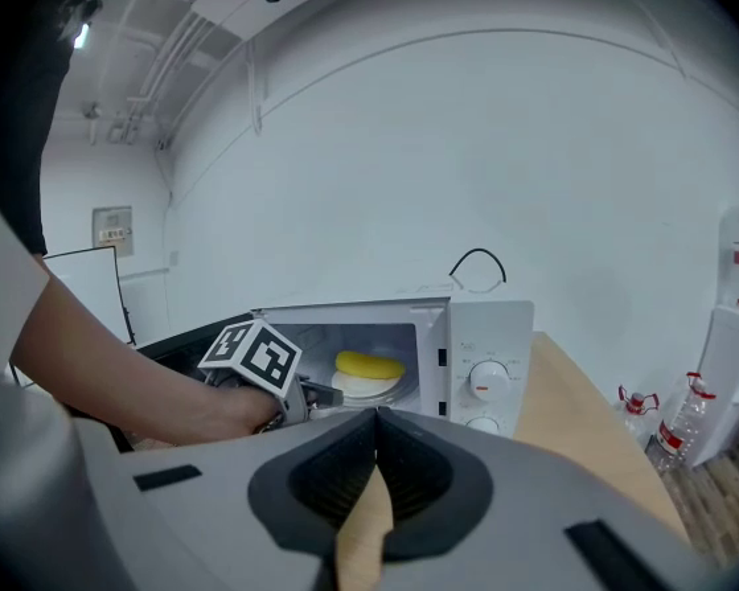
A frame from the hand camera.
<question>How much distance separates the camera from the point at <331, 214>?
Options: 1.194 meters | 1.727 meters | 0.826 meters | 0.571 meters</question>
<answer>0.826 meters</answer>
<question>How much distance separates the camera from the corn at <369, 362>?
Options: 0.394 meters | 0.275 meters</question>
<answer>0.394 meters</answer>
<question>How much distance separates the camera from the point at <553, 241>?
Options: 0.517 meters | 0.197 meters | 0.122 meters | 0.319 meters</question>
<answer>0.517 meters</answer>
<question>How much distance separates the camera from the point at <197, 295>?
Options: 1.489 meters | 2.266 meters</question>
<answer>1.489 meters</answer>
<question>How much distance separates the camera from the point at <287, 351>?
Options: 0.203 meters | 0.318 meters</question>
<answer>0.203 meters</answer>
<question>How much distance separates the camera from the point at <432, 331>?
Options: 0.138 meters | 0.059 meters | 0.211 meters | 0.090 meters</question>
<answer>0.211 meters</answer>
